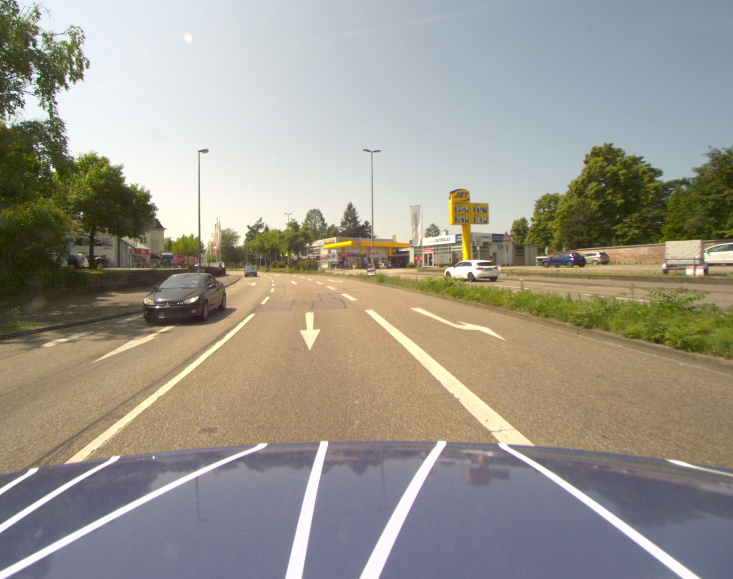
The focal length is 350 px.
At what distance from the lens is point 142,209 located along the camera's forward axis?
69.0ft

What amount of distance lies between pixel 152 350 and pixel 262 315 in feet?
15.1

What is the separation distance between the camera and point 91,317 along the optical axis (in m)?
10.4

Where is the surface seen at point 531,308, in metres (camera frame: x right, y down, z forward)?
(3.96, 0.43, 9.21)

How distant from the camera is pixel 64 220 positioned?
45.5 ft

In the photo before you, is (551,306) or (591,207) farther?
(591,207)

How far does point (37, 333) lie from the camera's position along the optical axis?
7.96m

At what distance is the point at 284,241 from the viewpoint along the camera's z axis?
5725cm

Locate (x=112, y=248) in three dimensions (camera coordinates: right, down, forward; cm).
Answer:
(-3092, -487, 3837)

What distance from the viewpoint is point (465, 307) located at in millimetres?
12034

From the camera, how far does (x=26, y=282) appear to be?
12.5 meters

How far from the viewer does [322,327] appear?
907 cm

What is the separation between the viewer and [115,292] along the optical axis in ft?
61.4

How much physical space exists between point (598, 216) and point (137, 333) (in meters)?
59.0

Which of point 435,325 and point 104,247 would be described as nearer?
point 435,325

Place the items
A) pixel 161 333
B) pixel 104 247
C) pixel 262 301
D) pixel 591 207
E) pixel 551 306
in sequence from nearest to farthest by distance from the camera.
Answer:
pixel 161 333, pixel 551 306, pixel 262 301, pixel 104 247, pixel 591 207

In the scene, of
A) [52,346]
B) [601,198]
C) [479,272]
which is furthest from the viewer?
[601,198]

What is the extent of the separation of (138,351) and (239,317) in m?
4.16

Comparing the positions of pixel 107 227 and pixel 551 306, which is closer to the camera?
pixel 551 306

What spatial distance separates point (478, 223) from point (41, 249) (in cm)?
3380

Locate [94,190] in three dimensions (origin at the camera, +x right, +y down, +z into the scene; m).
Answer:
(-16.74, -6.08, 19.13)

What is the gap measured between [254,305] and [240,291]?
24.9 ft

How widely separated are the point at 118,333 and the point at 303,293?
11.1 meters
